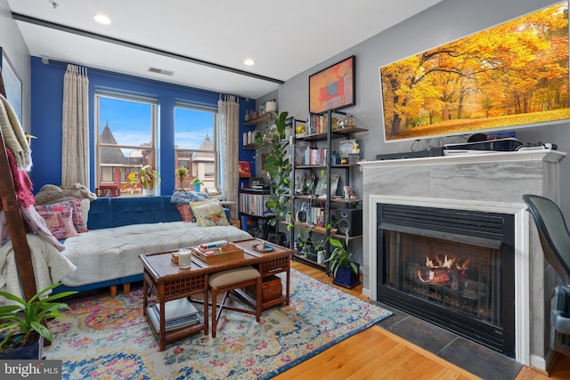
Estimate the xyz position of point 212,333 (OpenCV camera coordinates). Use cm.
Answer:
(-49, 97, 188)

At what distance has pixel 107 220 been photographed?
11.5 ft

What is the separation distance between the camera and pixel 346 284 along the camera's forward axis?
2.75 m

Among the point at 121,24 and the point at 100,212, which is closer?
the point at 121,24

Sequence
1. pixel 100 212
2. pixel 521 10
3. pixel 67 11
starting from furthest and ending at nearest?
pixel 100 212, pixel 67 11, pixel 521 10

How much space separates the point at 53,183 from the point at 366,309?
13.2 ft

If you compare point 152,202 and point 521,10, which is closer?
point 521,10

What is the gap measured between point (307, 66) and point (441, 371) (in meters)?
3.57

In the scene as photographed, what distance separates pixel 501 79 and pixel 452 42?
1.53 feet

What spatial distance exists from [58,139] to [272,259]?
11.1ft

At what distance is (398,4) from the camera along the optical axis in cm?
244

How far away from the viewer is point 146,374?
5.01 feet

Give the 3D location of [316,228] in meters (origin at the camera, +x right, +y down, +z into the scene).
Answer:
(0.38, 0.47, 3.37)

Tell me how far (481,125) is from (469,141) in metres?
0.19

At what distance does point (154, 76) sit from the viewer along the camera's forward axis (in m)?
4.08

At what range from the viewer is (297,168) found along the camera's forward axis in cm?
382

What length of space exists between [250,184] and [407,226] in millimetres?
3101

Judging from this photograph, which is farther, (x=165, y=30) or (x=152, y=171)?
(x=152, y=171)

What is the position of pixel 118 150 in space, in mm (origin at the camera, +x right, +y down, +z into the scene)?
(-2493, -588, 4152)

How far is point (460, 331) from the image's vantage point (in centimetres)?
191

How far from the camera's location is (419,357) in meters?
1.69

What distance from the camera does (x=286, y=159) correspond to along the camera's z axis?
3879mm

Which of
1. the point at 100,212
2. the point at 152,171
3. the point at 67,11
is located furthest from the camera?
the point at 152,171
